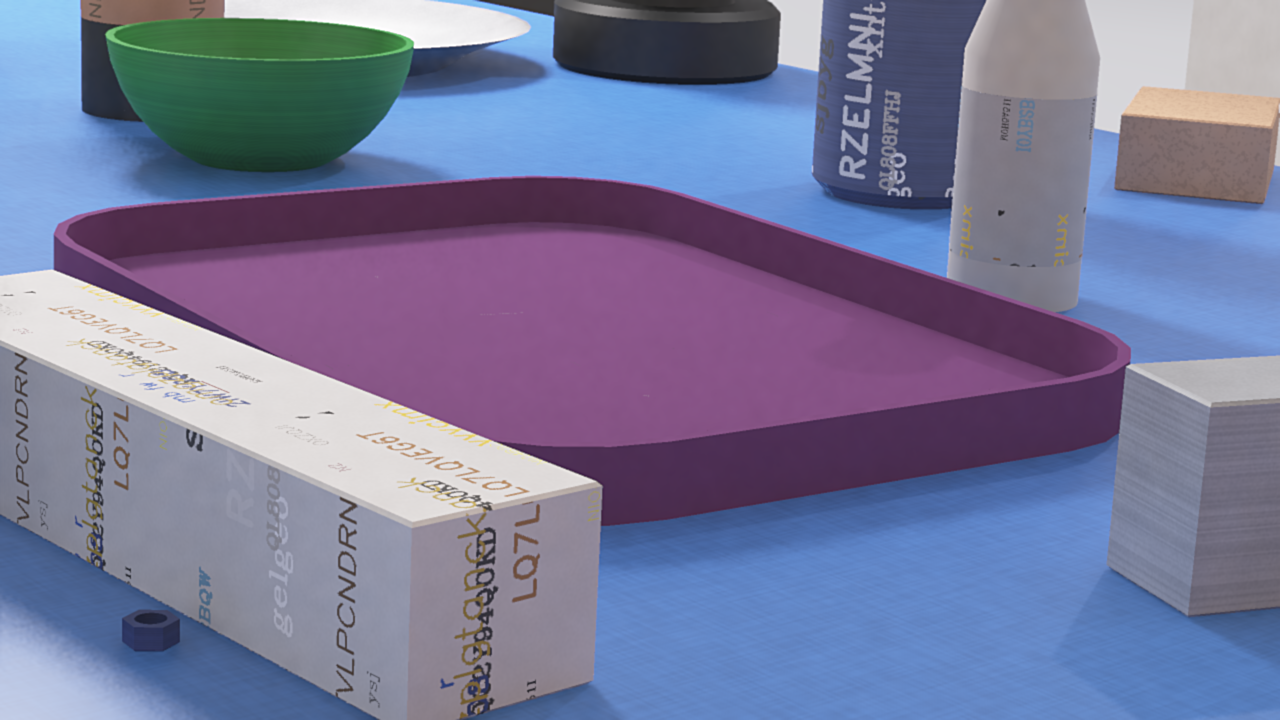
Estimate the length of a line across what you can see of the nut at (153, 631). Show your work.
True size ≈ 1.1 cm
Edge pixels: (122, 631), (179, 631)
Size in the image = 179 − 122 = 57 px
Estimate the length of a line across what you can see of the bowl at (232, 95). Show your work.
True size ≈ 10.2 cm
Edge pixels: (125, 95), (399, 95)
Size in the image = 399 − 125 = 274 px
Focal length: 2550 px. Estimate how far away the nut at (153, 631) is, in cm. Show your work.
Depth = focal length × true size / size in the image = 2550 × 1.1 / 57 = 49.2 cm
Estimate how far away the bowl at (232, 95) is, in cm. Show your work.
Depth = focal length × true size / size in the image = 2550 × 10.2 / 274 = 94.9 cm
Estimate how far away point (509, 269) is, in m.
0.816
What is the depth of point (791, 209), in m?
0.949
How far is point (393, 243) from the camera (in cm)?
84.5
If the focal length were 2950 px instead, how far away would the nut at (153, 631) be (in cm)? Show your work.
Depth = focal length × true size / size in the image = 2950 × 1.1 / 57 = 56.9 cm
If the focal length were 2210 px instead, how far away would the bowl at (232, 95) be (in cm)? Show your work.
Depth = focal length × true size / size in the image = 2210 × 10.2 / 274 = 82.3 cm
